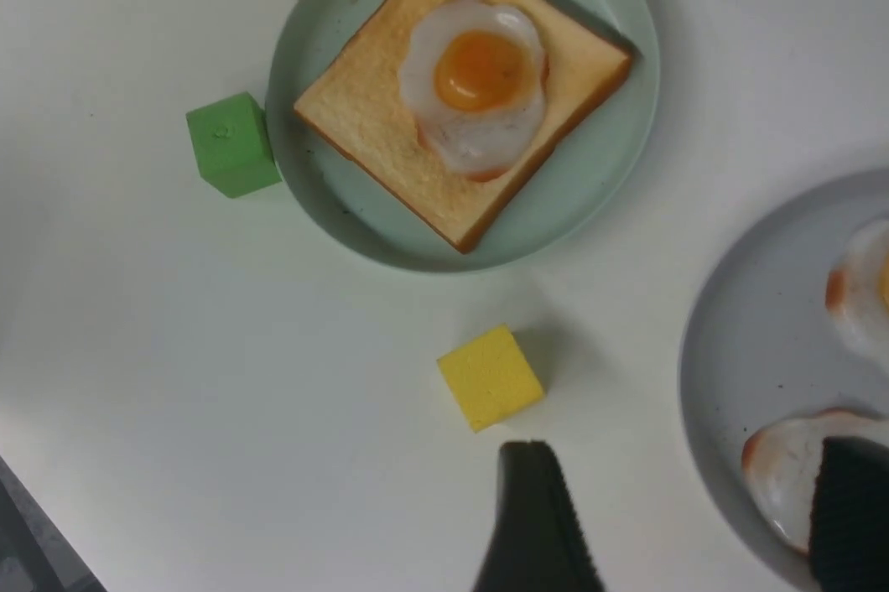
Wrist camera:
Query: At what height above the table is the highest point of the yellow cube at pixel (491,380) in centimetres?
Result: 3.6 centimeters
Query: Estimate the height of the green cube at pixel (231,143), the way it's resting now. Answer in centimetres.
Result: 3.5 centimeters
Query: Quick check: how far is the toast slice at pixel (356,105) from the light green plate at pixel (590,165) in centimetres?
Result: 11.6 centimeters
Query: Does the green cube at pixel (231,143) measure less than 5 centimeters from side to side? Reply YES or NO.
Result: YES
